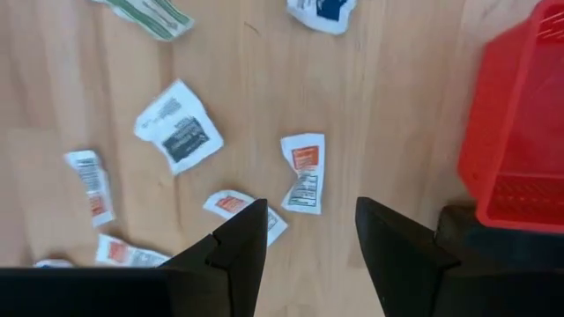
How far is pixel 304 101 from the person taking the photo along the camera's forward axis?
0.20 metres

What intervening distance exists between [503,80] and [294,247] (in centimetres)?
17.5

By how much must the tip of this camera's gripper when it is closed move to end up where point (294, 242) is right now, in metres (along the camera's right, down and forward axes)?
(-0.001, 0.048, 0.120)

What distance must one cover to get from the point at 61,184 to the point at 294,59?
0.21 meters

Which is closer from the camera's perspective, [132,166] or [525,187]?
[525,187]

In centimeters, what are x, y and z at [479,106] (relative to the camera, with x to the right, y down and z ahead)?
(12.1, -3.3, 17.3)

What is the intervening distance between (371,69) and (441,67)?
44 millimetres

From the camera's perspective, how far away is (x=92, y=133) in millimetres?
216

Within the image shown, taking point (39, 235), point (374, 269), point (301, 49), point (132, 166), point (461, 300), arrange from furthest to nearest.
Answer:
point (39, 235) → point (132, 166) → point (301, 49) → point (374, 269) → point (461, 300)

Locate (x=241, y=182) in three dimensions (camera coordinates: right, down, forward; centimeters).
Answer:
(-3.1, 1.8, 21.8)

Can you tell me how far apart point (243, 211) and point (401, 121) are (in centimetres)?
14.7

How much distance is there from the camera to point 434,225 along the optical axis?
0.22 meters

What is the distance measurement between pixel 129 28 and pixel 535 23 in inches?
8.91

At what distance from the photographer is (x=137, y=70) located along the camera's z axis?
0.20 metres

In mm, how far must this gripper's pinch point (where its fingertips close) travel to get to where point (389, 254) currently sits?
37

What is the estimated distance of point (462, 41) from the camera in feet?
0.58

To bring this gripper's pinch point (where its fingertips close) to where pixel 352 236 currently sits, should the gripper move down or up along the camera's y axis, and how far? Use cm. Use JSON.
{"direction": "down", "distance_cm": 4.2}

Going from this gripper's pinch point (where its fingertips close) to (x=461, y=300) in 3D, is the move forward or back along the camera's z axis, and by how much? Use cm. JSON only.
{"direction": "back", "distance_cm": 5.8}

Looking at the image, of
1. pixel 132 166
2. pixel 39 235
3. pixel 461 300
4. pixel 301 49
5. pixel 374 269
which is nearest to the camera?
pixel 461 300

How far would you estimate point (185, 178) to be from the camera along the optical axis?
22.0 cm

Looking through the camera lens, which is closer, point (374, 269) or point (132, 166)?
point (374, 269)

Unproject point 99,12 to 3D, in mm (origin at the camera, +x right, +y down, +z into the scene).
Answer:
(-124, -99, 190)

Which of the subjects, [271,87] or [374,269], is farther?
[271,87]

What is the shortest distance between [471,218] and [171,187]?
0.22 meters

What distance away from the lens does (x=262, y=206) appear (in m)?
0.10

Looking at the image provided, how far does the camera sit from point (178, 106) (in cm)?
20.2

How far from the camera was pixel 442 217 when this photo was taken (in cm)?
20.7
